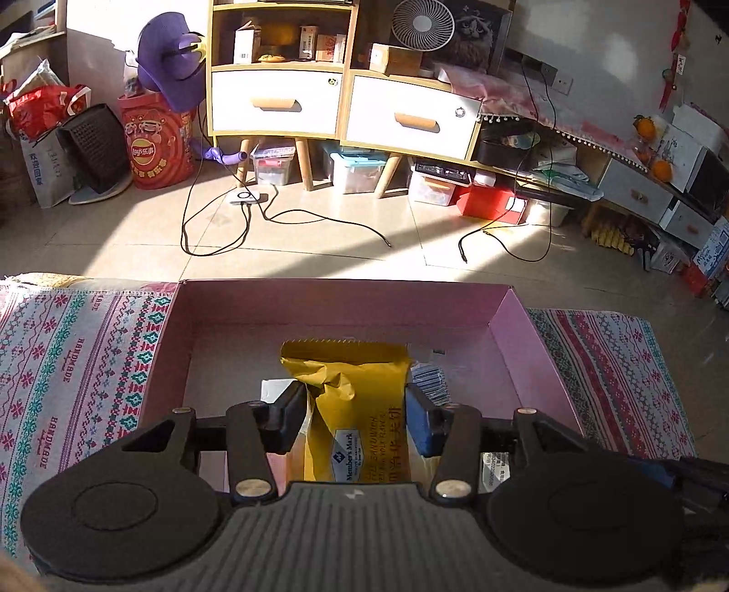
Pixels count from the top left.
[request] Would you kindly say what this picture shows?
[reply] The picture shows a dark gripper with its jaws around a yellow packet in an open pink box, in a sunlit room with furniture and storage containers.
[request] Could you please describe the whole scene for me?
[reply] A dark two-fingered gripper is positioned over an open pink box that holds a yellow packet and some other items, on a surface covered with a patterned cloth. Behind it is a tiled floor with black cables, lit by patches of sunlight. Along the far side stand wooden furniture with white drawers, a small fan, and various containers and bags.
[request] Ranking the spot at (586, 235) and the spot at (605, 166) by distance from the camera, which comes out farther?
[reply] the spot at (586, 235)
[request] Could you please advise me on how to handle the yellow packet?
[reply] Grip it gently, without crushing it.
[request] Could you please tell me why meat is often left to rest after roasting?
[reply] Resting lets the juices settle back through the meat, so it stays moister when carved.
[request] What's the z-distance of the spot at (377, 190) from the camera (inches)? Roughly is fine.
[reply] 41 inches
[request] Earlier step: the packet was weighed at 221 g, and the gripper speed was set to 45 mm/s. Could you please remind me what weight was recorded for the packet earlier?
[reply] The recorded weight was 221 g.
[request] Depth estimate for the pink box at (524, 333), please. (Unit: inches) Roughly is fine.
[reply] 9 inches
